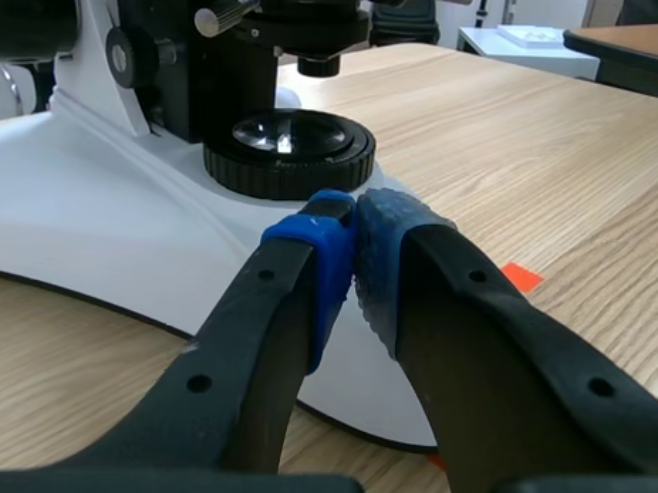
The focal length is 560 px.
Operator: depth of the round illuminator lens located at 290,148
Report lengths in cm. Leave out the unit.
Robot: 19.4
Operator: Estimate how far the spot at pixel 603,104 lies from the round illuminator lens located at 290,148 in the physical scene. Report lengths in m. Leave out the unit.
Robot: 0.488
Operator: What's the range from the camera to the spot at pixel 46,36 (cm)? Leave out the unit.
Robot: 22.5
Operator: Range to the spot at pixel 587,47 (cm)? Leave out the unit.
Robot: 84.9
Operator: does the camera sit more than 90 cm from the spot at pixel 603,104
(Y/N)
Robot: N
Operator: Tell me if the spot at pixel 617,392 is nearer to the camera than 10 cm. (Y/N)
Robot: Y
